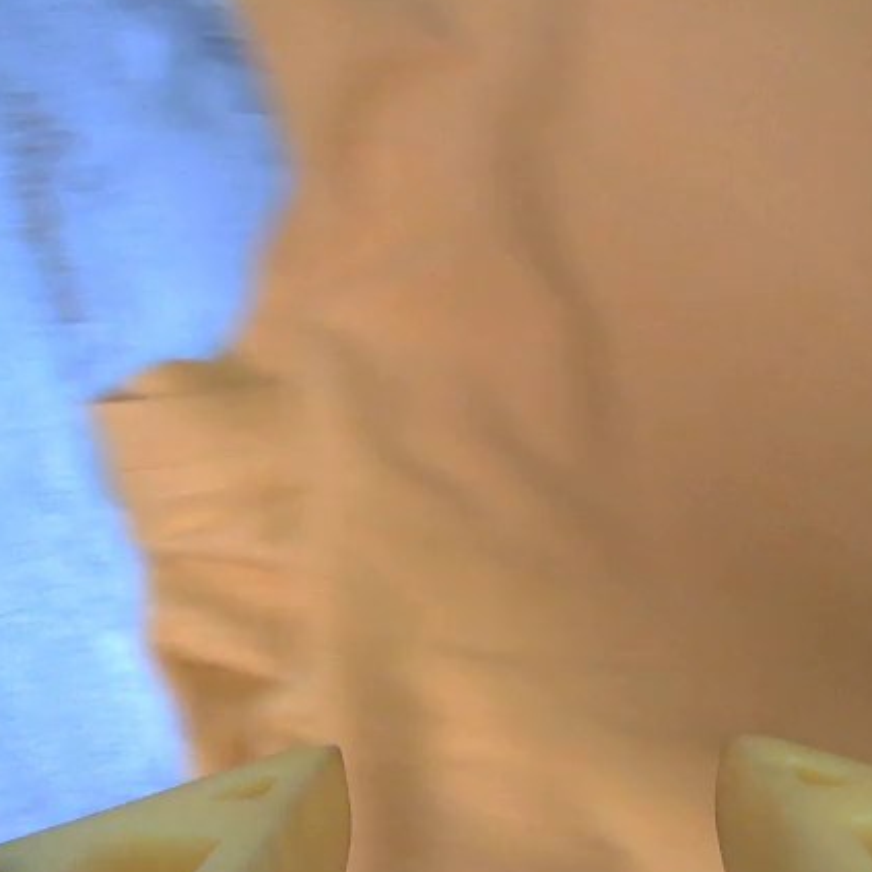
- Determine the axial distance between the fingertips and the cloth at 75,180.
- about 15.9 centimeters
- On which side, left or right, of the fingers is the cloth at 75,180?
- left
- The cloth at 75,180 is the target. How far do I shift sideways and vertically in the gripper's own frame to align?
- 12.1 centimeters left, 5.2 centimeters up
